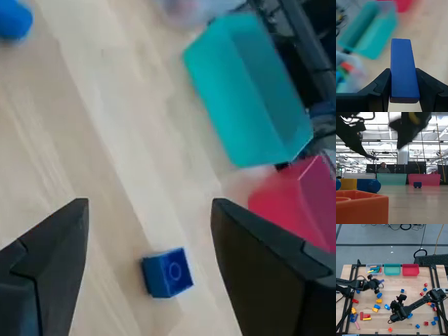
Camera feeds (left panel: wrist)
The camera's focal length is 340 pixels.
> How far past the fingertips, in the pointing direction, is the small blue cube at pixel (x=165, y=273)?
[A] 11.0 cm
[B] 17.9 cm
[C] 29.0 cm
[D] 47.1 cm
[A]
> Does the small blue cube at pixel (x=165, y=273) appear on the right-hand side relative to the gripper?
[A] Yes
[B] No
[A]
